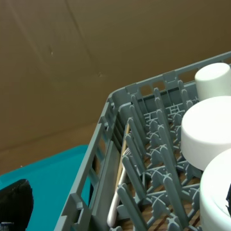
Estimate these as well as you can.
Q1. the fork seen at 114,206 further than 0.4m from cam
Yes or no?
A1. no

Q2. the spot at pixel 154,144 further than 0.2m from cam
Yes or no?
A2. yes

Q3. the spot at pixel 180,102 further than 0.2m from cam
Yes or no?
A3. yes

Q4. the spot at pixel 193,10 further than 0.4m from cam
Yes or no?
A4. yes

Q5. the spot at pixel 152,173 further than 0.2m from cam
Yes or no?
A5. yes

